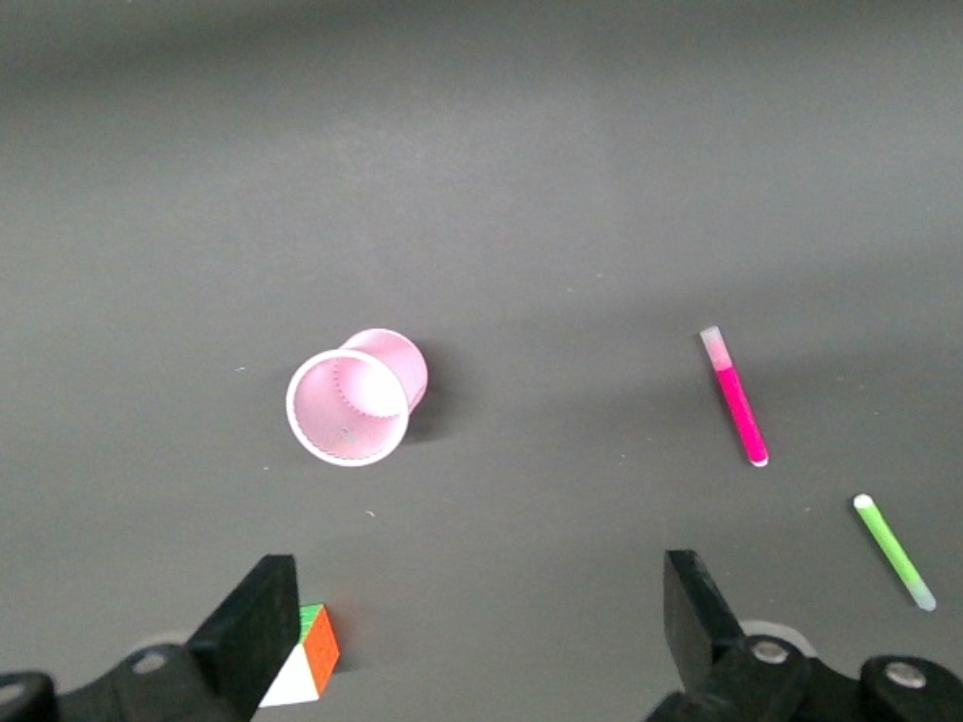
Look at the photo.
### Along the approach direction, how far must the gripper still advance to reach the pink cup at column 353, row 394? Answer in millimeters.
365 mm more.

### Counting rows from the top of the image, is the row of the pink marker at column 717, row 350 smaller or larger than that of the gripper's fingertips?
The row number is smaller for the pink marker at column 717, row 350.

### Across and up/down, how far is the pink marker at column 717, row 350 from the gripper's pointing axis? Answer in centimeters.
Aligning the claw with the pink marker at column 717, row 350 in the gripper's own frame takes 17.3 cm to the right and 3.6 cm up.

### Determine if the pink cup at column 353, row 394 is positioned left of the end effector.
Yes

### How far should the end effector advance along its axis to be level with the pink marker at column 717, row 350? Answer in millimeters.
Around 365 mm forward.

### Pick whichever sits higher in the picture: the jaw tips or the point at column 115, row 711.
In the picture, the jaw tips appear higher than the point at column 115, row 711.

